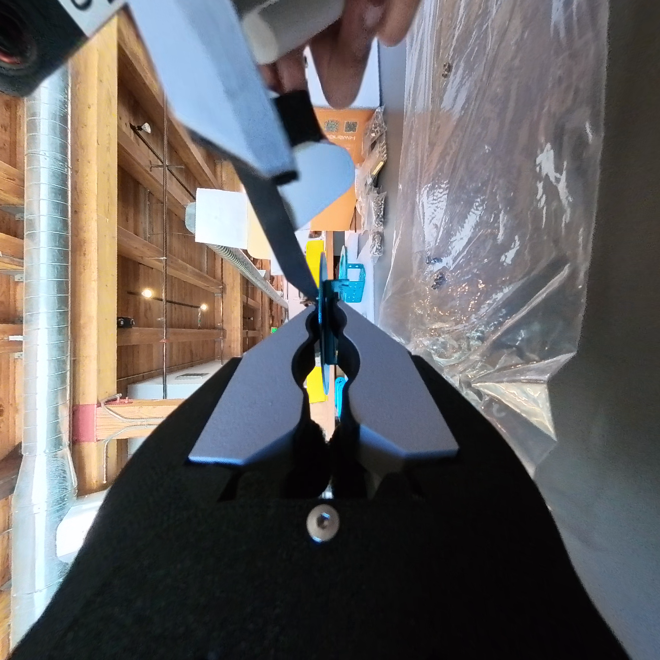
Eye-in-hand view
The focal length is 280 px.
> For this image, determine the depth of pixel (395, 321).
around 26.3 cm
> I need to know which is nearer the camera, pixel (337, 205) or pixel (139, 269).
pixel (337, 205)
> Tell me if pixel (282, 415) is beyond 3 cm from the camera. (Y/N)
Y
> Is pixel (635, 541) less than 20 cm out from the lens? (Y/N)
Y
> Check whether the distance from the camera to pixel (591, 40) is below 4.5 cm. (Y/N)
N
> How far away from the viewer does pixel (170, 437) sit?
around 6.9 cm
